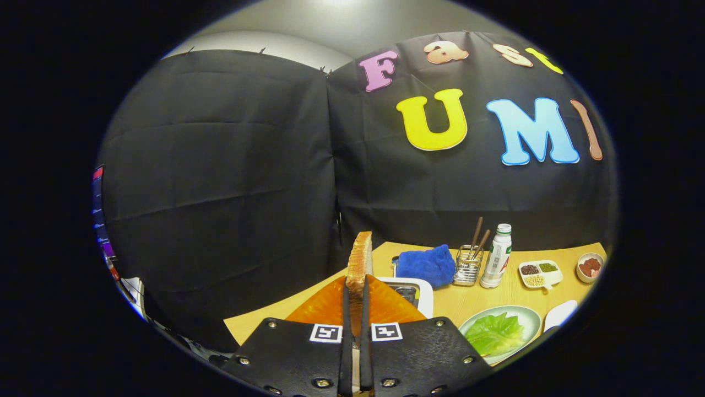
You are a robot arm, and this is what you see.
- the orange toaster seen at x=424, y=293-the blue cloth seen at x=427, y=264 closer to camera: orange toaster
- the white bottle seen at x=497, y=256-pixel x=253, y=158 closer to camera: white bottle seen at x=497, y=256
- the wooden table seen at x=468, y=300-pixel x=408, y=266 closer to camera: wooden table seen at x=468, y=300
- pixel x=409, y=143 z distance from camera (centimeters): 75.2
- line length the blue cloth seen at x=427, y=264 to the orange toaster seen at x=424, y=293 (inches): 11.8
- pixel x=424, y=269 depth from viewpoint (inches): 18.2
